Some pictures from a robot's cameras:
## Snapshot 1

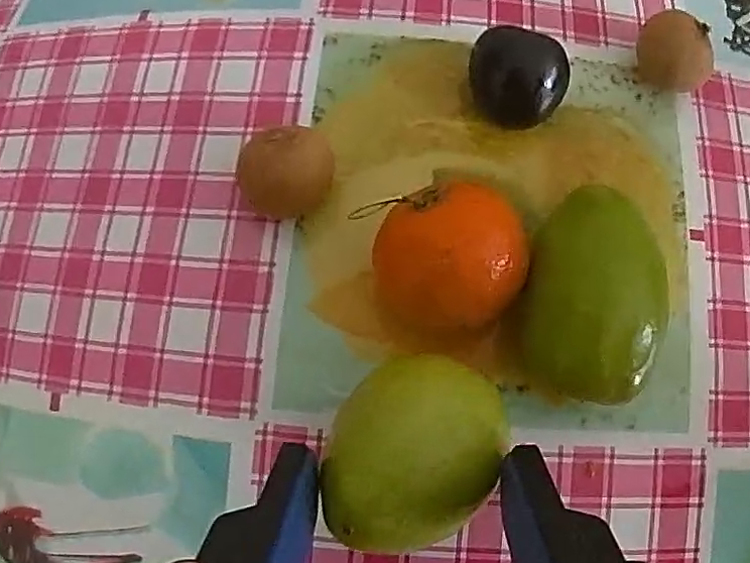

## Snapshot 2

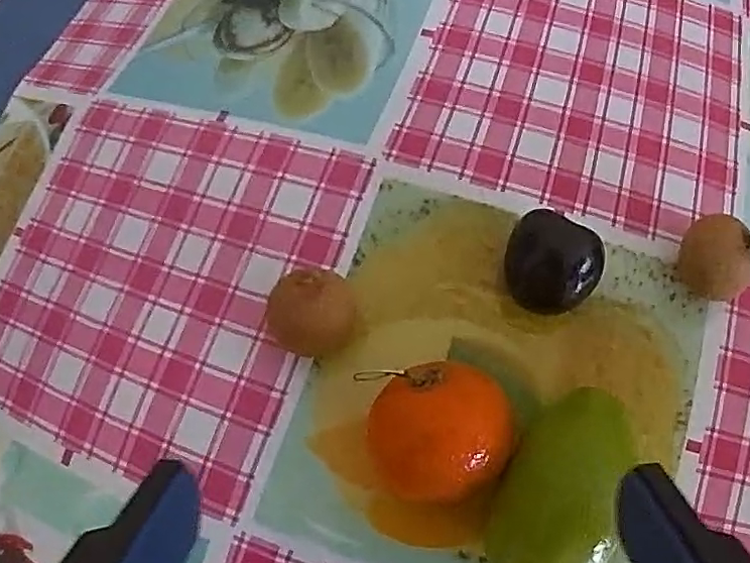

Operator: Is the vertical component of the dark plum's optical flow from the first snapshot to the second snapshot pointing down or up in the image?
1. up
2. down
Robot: 2
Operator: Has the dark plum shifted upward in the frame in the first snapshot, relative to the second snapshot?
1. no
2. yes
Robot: 2
